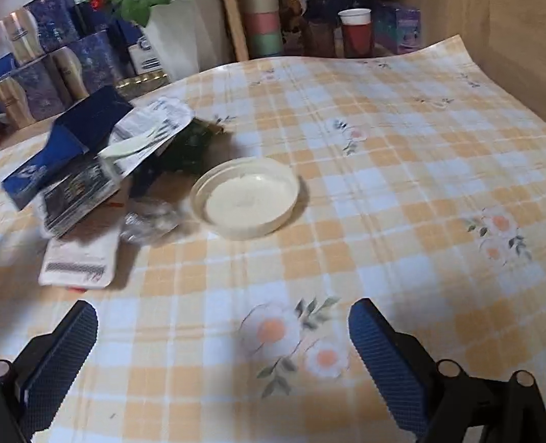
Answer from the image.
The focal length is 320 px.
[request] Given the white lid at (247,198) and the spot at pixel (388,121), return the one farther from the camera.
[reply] spot at pixel (388,121)
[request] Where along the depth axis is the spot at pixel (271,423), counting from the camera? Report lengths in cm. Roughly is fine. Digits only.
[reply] 15
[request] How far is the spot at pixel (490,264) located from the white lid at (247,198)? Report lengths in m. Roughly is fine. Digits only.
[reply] 0.21
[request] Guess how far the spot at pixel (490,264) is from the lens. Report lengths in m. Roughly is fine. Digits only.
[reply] 0.20
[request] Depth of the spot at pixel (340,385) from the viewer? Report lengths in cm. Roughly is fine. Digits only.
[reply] 16
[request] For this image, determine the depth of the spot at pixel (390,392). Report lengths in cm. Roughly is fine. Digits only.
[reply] 8
